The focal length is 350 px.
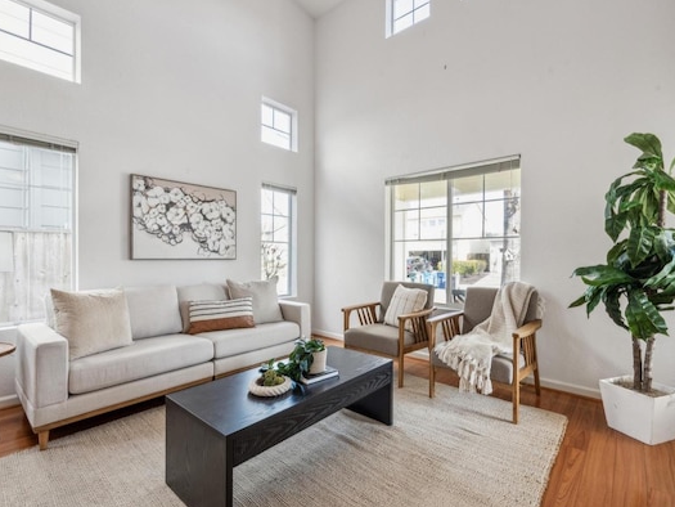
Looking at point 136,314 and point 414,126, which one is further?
point 414,126

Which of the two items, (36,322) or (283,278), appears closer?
(36,322)

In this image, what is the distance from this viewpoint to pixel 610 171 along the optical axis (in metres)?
2.74

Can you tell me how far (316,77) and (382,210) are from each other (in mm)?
2308

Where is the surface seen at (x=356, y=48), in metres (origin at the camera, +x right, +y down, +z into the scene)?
(0.25, -2.63, 4.59)

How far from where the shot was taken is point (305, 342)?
2058mm

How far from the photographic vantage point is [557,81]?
9.87 feet

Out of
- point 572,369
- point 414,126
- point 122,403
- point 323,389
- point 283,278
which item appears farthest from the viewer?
point 283,278

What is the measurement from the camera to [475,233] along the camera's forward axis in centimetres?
360

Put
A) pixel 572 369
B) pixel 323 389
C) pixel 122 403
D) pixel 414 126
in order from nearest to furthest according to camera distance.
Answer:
pixel 323 389, pixel 122 403, pixel 572 369, pixel 414 126

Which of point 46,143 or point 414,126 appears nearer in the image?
point 46,143

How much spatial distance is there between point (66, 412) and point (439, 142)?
12.6 feet

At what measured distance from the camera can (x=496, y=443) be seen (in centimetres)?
213

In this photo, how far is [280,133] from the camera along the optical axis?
15.7 feet

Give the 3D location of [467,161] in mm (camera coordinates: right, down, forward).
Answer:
(1314, -925, 3549)

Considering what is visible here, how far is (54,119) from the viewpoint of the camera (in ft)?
9.65

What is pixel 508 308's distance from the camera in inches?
114

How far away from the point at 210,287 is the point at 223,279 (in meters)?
0.39

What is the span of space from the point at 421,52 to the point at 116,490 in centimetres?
453

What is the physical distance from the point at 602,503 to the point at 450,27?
4110mm

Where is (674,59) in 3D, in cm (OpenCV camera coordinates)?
(242, -139, 251)

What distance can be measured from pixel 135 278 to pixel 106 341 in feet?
3.12

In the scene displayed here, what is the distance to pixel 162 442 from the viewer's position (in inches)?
85.9
